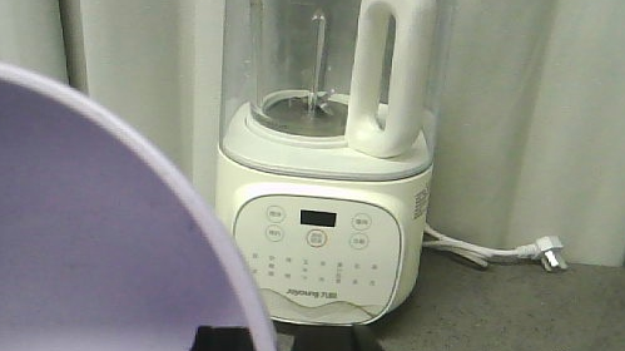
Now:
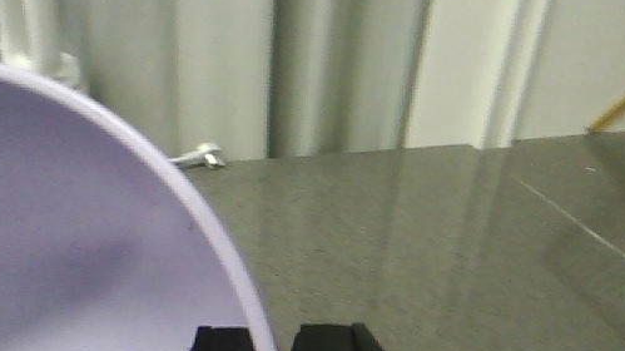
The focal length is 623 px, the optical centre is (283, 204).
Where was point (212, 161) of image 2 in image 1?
[552, 261]
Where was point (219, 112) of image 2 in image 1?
[573, 198]
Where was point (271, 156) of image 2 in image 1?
out of view
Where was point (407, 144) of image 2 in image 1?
out of view
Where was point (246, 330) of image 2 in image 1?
on the gripper
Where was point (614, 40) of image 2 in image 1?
out of view
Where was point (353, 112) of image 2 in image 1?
out of view
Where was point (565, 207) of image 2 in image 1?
out of view
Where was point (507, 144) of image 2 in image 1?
out of view
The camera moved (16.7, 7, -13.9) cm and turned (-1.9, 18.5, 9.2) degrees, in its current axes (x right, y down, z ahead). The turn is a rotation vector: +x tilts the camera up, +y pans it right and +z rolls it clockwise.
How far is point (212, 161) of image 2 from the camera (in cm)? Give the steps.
Match in image 1: (552, 261)
Lens distortion: small
Without the rotation = (552, 261) rotated by (1.9, -18.5, -9.2) degrees = (340, 212)
Parallax in x = 340 − 212 = 128 px
Pixels from centre = 340 − 283 = 57 px
Depth = (focal length × move right − pixels from centre × move ahead) ÷ parallax = (623 × 16.7 − 57 × (-13.9)) ÷ 128 = (10404.1 − (-792.3)) ÷ 128 = 11196.4 ÷ 128 = 87.5 cm
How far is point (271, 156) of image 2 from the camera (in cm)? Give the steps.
Match in image 1: out of view, so can't triangulate
Depth ≈ 95.2 cm
